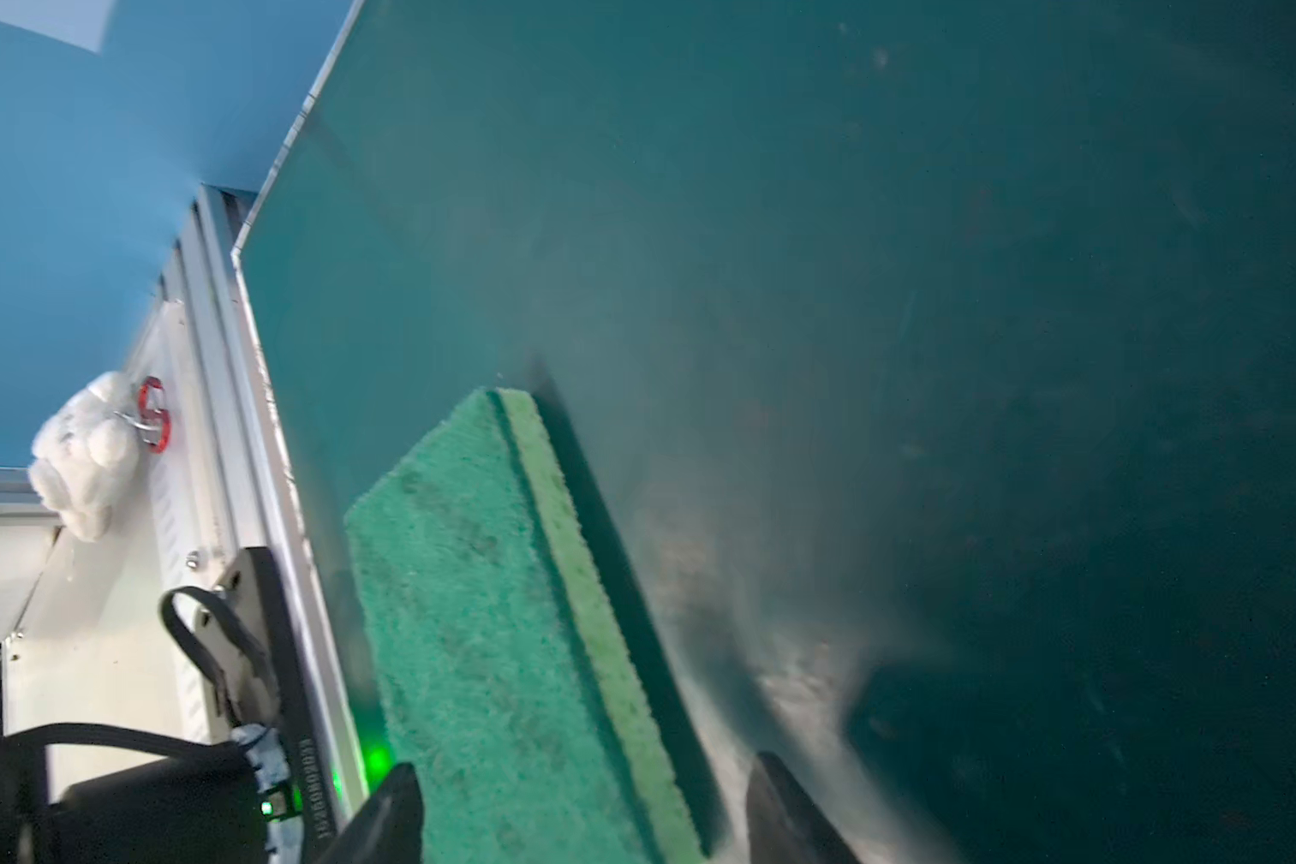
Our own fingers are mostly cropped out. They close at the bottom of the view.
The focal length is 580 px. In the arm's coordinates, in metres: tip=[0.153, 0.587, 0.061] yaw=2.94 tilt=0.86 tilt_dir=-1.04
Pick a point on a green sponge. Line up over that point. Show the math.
Green sponge: at (519, 721)
Where the gripper would land: (690, 739)
Gap right in the picture ≈ -0.036 m
Gap up in the picture ≈ 0.001 m
Picture right, in the arm's axes = (cos(yaw), sin(yaw)) = (cos(2.94), sin(2.94)) = (-0.980, 0.200)
Picture up, in the arm's axes = (-sin(yaw), cos(yaw)) = (-0.200, -0.980)
Move = gap right * picture right + gap up * picture up = -0.036 * (-0.980, 0.200) + 0.001 * (-0.200, -0.980) = (0.035, -0.008) m
Target = tip + move = (0.153, 0.587) + (0.035, -0.008) = (0.188, 0.579) m
Distance to move = sqrt(0.035^2 + (-0.008)^2) = 0.036 m
Lined up to begin with (within 0.02 m)? 0.036 >= 0.02, so no
